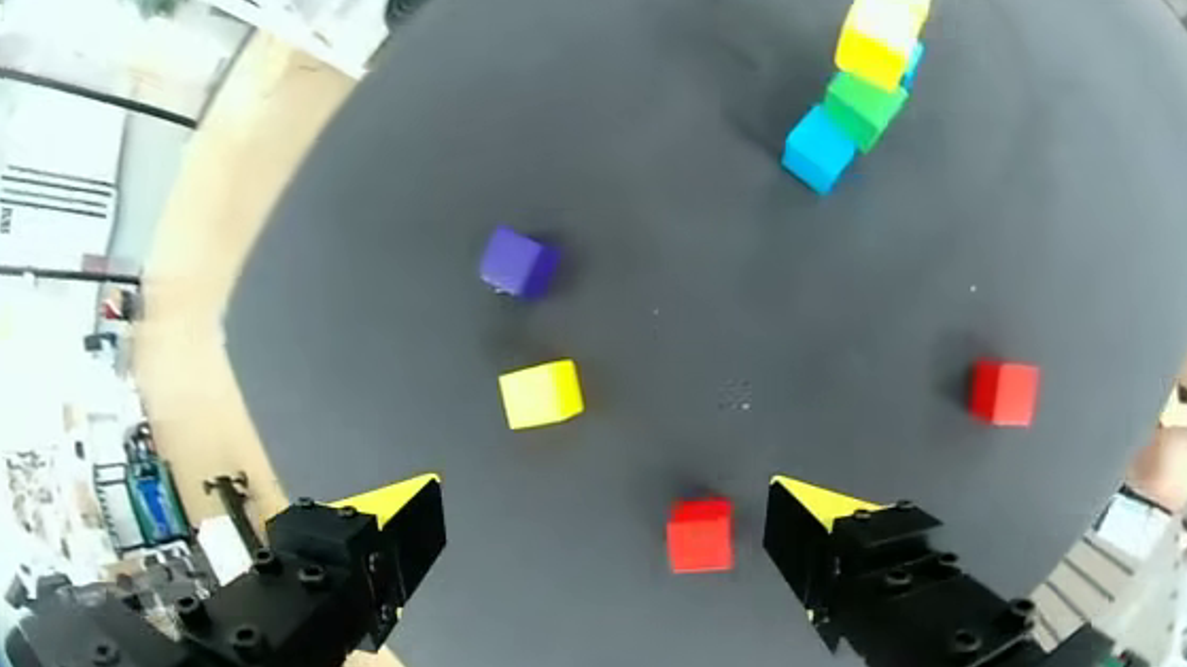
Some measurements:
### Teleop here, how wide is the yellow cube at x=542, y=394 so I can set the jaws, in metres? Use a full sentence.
The width across the yellow cube at x=542, y=394 works out to 0.043 m.

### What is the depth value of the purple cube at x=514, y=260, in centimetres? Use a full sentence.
The estimated depth of the purple cube at x=514, y=260 from the camera is 23.7 cm.

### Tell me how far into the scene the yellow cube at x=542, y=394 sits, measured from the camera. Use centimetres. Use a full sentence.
The distance from the camera to the yellow cube at x=542, y=394 is 22.9 cm.

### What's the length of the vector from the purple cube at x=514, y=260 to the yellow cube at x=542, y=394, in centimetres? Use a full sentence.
Measured in 3D, the distance from the purple cube at x=514, y=260 to the yellow cube at x=542, y=394 is 7.3 cm.

